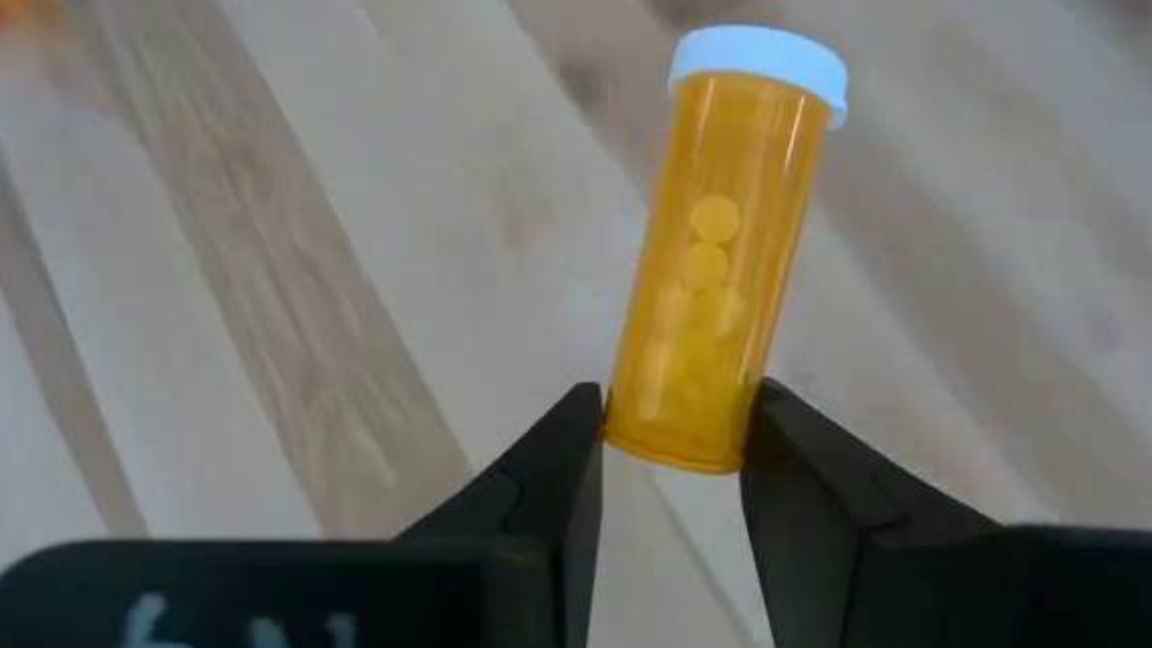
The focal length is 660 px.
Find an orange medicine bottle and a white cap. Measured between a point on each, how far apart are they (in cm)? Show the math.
Orange medicine bottle: at (760, 81), depth ≈ 9.4 cm
White cap: at (734, 47), depth ≈ 9.5 cm
Gap in the image plane ≈ 0.7 cm
Depth gap = 9.5 − 9.4 = 0.1 cm
Total distance = √(gap in the image plane² + depth gap²) = √(0.7² + 0.1²) = 0.7 cm
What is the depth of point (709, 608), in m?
0.179
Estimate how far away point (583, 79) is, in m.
0.228
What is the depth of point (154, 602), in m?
0.035
